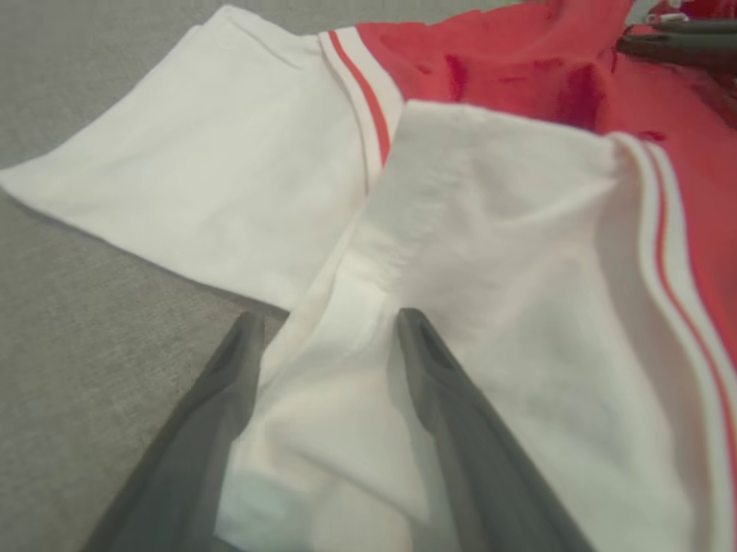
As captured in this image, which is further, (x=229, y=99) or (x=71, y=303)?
(x=229, y=99)

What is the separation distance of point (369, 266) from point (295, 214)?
1.24 inches

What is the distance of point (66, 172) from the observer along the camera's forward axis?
110 mm

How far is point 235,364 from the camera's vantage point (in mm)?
81

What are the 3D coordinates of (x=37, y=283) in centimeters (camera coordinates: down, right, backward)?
(0.2, -9.1, -9.4)

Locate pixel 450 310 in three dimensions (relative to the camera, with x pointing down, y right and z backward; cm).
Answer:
(1.0, 2.2, -10.6)

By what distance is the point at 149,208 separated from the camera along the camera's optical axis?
11.2 centimetres

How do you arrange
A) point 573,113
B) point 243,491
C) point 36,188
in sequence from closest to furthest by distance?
point 243,491 < point 36,188 < point 573,113

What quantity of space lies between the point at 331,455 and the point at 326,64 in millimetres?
155

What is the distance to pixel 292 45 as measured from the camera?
169 millimetres

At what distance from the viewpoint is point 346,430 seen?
0.310ft

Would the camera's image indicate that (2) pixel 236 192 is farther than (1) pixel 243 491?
Yes

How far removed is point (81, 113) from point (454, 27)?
189 mm

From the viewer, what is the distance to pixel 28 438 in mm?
78

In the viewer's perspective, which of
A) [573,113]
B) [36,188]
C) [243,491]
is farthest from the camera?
[573,113]

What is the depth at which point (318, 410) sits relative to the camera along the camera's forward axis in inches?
3.78

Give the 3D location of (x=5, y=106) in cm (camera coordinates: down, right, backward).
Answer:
(-6.0, -12.7, -12.0)

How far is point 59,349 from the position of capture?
8.9 cm

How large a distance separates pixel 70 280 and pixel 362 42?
0.151 metres

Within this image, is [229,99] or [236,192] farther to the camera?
[229,99]

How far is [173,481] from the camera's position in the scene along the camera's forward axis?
0.187 ft

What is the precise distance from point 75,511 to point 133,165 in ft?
0.328

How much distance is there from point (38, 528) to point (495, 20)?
30.0cm
